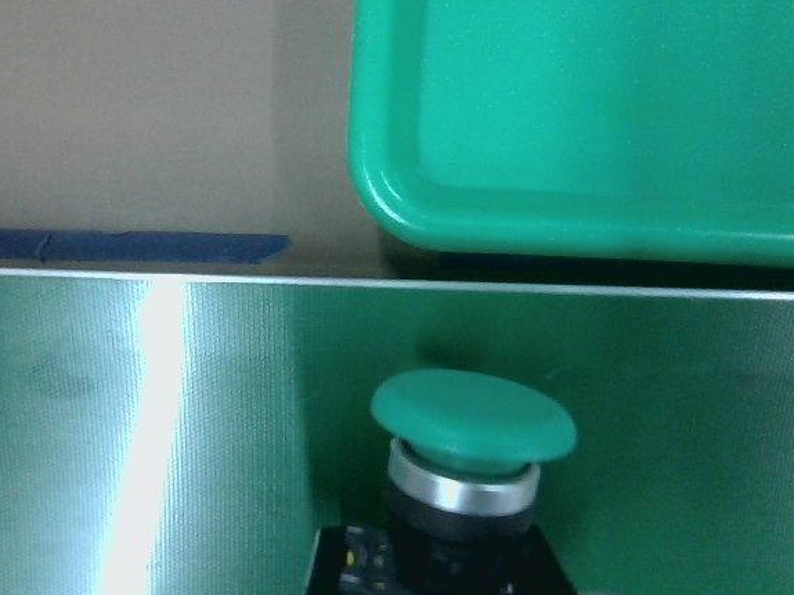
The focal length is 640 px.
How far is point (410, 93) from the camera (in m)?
0.20
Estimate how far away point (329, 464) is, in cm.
15.3
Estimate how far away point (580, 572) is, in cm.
15.9
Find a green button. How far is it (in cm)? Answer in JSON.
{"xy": [471, 422], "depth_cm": 12.7}
